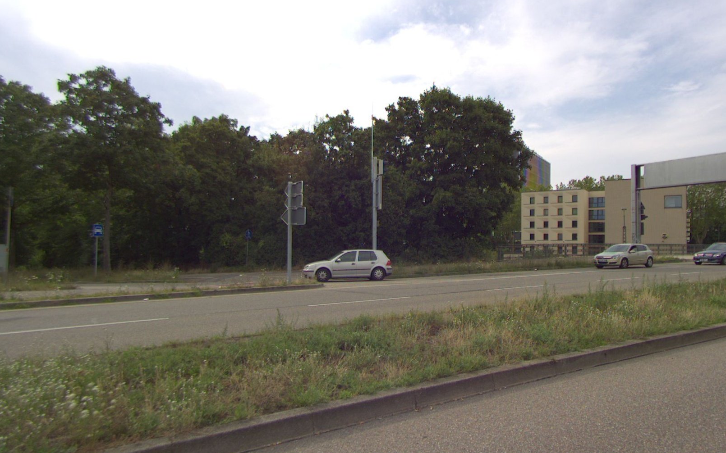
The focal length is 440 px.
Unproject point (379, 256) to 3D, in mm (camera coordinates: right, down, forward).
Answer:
(755, 1343, 20212)

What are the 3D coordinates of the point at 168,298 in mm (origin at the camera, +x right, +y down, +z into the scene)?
(-4755, 1700, 11021)

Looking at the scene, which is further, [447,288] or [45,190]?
[45,190]

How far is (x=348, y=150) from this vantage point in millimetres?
27811

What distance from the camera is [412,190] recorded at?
29869mm

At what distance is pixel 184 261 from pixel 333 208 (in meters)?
14.6

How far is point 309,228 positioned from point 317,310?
20.1 m

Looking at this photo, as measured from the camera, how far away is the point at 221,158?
32.0 meters

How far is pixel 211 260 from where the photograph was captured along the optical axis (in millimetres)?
29881

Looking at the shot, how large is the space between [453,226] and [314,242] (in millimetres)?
9759

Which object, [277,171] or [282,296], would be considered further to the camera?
[277,171]

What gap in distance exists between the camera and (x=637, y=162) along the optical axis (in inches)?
1258

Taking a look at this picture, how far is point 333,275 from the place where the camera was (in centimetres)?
1974

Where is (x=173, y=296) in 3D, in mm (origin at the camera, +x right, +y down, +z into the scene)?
(-4863, 1722, 11582)

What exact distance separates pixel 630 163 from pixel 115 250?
1644 inches

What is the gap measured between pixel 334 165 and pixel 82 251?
2871cm

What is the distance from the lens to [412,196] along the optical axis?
1222 inches

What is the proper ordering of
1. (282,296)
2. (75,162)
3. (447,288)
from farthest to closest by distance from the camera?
1. (75,162)
2. (447,288)
3. (282,296)

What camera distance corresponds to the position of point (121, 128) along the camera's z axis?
25.3m

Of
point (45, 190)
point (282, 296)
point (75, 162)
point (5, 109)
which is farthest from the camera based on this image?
point (45, 190)

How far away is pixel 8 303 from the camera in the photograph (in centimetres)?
1035

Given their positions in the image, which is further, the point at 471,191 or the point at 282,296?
the point at 471,191

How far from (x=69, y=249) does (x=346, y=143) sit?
4404 centimetres
